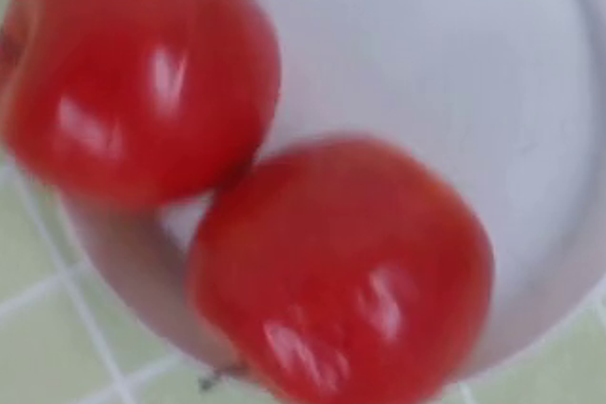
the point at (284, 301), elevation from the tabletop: 3.1 inches
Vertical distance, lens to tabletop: 14.0 inches
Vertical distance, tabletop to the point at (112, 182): 2.7 inches
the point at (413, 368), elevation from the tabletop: 2.5 inches
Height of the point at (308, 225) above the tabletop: 3.1 inches
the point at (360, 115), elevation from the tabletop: 0.0 inches
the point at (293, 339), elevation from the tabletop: 3.0 inches
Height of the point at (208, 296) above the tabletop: 2.7 inches
